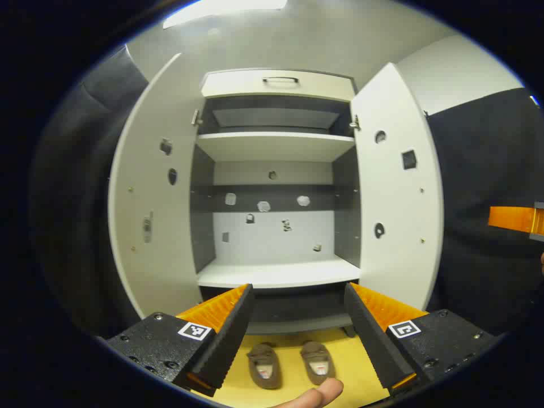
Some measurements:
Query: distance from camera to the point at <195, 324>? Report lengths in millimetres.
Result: Approximately 70 millimetres.
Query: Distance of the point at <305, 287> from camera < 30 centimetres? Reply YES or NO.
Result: NO.
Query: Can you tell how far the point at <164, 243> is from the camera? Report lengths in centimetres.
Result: Approximately 29.7 centimetres.
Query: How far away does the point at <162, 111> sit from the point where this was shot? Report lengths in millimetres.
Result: Approximately 261 millimetres.
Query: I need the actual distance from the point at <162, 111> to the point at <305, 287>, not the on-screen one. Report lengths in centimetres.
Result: Approximately 79.2 centimetres.
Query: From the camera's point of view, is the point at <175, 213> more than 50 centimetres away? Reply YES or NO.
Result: NO.
